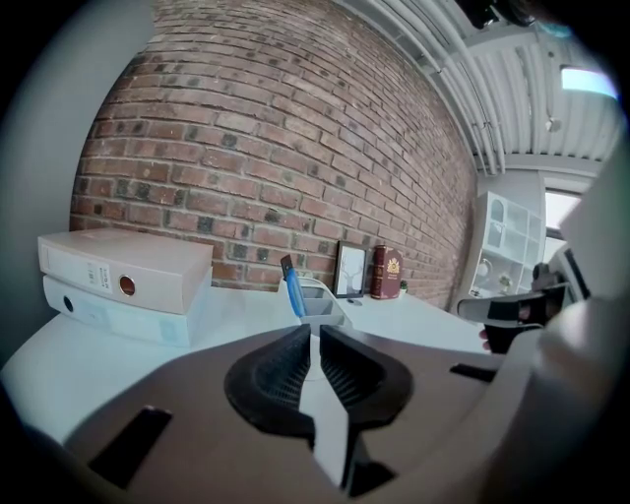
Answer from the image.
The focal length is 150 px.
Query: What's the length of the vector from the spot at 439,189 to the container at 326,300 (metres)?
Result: 1.175 metres.
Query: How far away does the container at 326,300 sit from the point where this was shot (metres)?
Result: 0.273 metres.
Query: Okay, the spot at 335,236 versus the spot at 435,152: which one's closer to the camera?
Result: The spot at 335,236.
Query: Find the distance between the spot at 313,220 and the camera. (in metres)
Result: 0.475 metres.
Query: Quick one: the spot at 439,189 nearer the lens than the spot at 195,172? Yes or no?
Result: No.
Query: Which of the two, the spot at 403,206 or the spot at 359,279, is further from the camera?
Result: The spot at 403,206.
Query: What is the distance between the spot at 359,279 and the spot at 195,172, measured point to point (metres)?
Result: 0.642 metres.
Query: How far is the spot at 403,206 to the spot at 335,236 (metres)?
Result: 0.434 metres.
